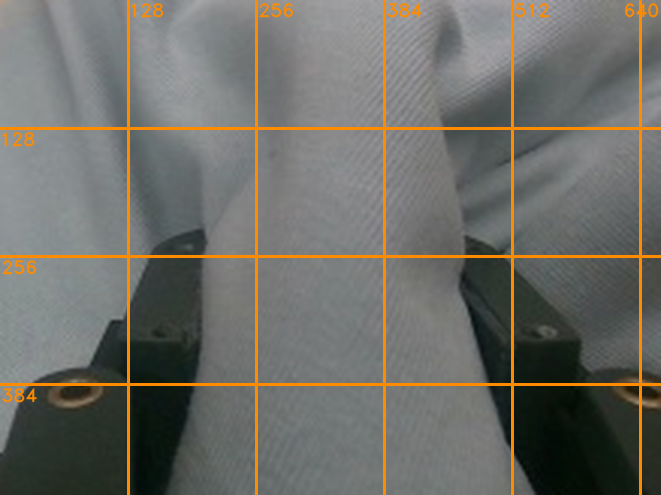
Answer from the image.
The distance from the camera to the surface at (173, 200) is 0.111 metres.
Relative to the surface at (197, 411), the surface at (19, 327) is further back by 0.029 metres.
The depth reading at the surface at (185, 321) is 0.078 metres.
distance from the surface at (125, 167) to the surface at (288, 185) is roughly 0.046 metres
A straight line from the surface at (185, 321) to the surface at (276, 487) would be 0.023 metres long.
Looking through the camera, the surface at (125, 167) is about 0.116 metres away.
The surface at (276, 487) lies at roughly 0.065 metres from the camera.
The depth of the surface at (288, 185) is 0.083 metres.
